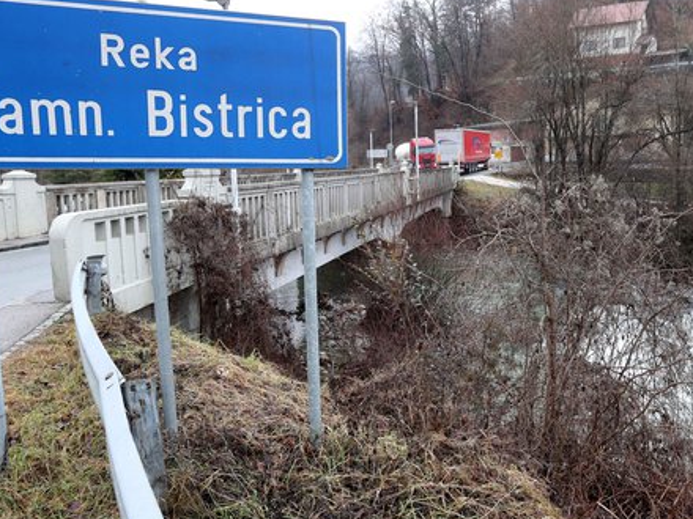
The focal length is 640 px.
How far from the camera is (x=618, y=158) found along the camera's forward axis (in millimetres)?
27127

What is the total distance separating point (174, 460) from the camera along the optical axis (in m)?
3.37

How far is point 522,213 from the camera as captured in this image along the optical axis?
24.1 ft

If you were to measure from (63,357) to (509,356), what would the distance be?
15.1 ft

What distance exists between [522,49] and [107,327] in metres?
27.6

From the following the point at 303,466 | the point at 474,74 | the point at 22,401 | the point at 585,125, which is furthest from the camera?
the point at 474,74

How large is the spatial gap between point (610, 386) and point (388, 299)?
6423 mm

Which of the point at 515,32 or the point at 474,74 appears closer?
the point at 515,32

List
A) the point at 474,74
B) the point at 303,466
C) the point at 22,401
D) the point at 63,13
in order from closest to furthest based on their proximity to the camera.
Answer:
the point at 63,13
the point at 303,466
the point at 22,401
the point at 474,74

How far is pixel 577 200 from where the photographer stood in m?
7.60

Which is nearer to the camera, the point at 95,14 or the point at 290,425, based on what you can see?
the point at 95,14

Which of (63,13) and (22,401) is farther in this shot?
(22,401)

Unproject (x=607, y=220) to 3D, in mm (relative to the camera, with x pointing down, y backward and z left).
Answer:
(-453, -7242, -3055)

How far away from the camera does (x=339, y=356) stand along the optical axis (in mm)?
11375

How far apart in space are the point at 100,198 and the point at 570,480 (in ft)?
52.1

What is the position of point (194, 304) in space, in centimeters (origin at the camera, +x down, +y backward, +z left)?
(68, -990, 227)

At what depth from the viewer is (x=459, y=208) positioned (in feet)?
109

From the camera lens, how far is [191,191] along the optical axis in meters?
11.8

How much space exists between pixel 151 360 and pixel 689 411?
558cm

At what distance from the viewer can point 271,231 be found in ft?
41.5

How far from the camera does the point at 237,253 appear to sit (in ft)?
33.0

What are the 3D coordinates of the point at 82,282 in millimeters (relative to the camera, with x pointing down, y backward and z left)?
(161, -4733, 1859)

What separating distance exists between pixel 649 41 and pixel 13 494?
1210 inches
